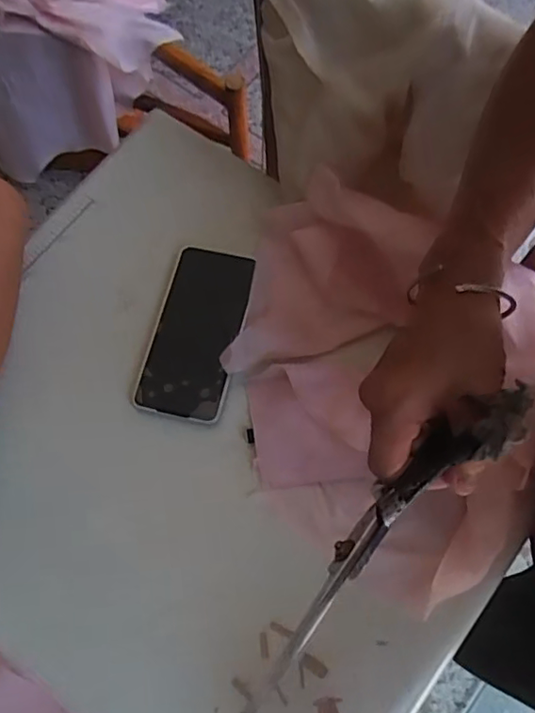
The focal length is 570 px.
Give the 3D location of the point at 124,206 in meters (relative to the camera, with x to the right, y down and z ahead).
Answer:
(-0.136, -0.139, 0.555)

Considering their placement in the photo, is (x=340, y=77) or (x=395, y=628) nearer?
(x=395, y=628)

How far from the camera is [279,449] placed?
0.46 m

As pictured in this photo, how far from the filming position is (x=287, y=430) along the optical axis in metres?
0.46

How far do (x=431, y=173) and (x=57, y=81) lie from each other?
0.98 meters

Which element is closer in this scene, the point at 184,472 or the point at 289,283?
the point at 184,472

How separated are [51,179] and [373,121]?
44.68 inches

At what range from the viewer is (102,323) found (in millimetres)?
497

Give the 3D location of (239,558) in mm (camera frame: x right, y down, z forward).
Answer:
(-22, 159, 427)

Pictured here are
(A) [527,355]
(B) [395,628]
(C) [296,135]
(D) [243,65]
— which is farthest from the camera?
(D) [243,65]

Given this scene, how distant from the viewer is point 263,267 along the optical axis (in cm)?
51.0

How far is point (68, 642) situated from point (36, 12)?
1107mm

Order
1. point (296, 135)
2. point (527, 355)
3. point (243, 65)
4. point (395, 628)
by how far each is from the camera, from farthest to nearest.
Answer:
point (243, 65) > point (296, 135) > point (527, 355) > point (395, 628)

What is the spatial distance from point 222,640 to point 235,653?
13 millimetres

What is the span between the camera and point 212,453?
0.45 m

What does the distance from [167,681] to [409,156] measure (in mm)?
425

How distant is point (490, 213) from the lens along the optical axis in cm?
32.5

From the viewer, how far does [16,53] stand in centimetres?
113.0

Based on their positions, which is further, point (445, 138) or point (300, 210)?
point (300, 210)

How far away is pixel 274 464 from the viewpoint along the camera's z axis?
0.45 metres

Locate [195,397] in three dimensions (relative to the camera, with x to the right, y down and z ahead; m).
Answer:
(-0.060, 0.036, 0.467)

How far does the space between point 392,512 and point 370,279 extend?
23.5 centimetres

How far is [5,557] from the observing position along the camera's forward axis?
0.41m
